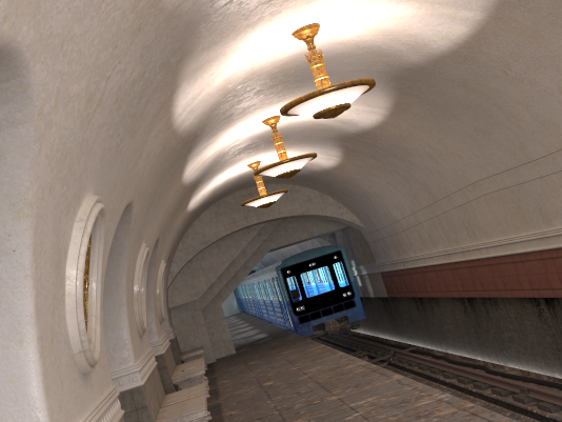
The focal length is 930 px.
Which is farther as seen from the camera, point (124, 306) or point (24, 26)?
point (124, 306)

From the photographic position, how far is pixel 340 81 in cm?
1240

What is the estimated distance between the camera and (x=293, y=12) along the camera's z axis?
8599 mm

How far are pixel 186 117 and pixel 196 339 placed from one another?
15.7 m

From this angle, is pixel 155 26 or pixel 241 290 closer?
pixel 155 26

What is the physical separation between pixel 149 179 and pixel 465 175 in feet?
19.7

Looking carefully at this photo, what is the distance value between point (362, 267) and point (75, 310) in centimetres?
2130

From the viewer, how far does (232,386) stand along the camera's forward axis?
1734 cm

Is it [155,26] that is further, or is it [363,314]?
[363,314]

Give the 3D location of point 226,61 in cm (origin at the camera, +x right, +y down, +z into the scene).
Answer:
(-53, -146, 902)

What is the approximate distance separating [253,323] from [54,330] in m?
35.0

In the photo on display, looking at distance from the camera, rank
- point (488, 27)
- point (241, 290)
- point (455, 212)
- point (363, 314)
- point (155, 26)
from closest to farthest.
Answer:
point (155, 26) < point (488, 27) < point (455, 212) < point (363, 314) < point (241, 290)

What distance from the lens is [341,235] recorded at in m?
29.0

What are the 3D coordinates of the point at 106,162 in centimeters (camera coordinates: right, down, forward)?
(-128, -36, 684)

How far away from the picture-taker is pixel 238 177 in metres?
20.5

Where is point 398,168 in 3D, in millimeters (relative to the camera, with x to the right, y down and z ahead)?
(2139, -774, 17068)

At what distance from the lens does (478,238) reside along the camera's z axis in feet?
51.1

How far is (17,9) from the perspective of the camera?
3384mm

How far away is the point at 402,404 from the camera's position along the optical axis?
33.5 ft

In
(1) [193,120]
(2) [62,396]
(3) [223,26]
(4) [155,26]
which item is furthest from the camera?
(1) [193,120]

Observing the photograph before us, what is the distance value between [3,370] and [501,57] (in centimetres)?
687

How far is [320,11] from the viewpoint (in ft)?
29.3

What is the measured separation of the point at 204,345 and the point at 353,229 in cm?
540
